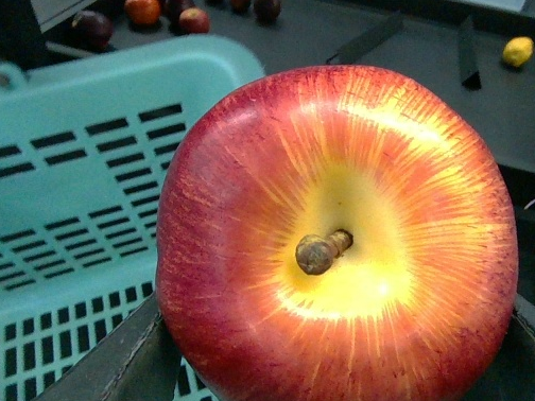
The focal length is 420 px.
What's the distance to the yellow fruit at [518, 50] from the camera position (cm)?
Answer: 107.4 cm
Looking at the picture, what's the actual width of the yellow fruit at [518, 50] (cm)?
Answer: 7.2 cm
